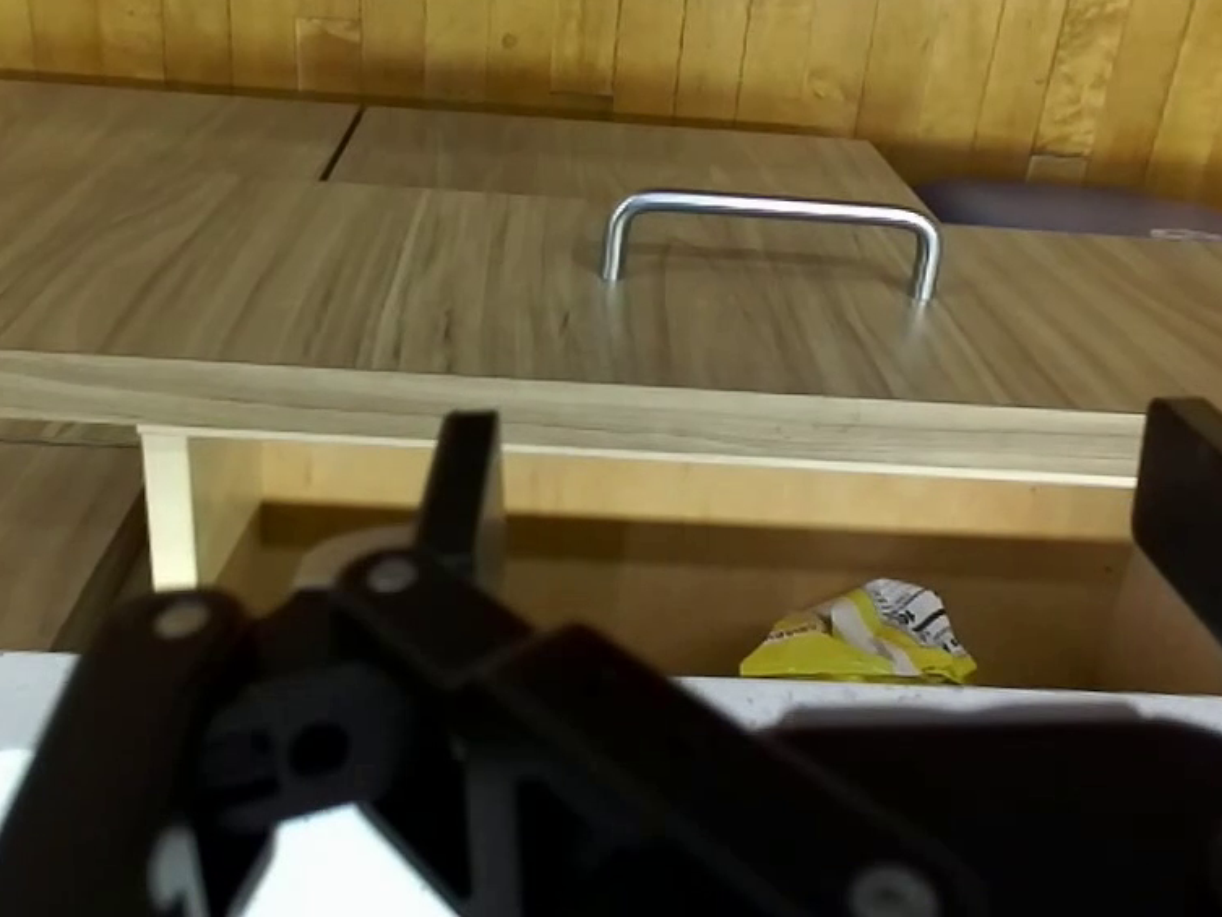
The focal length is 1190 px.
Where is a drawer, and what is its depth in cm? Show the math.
Location: (417, 148)
Edges: (348, 144), (904, 182)
Size in pixels = √((904 − 348)² + (182 − 144)²) = 557 px
Physical size ≈ 42.8 cm
Distance from the camera = focal length × physical size / size in pixels = 1190 × 42.8 / 557 = 91.4 cm
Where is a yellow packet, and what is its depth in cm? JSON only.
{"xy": [872, 635], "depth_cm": 44.9}
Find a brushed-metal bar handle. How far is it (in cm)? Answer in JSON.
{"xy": [656, 200], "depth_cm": 39.7}
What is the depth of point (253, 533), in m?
0.439
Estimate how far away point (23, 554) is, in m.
0.407
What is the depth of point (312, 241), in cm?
39.7
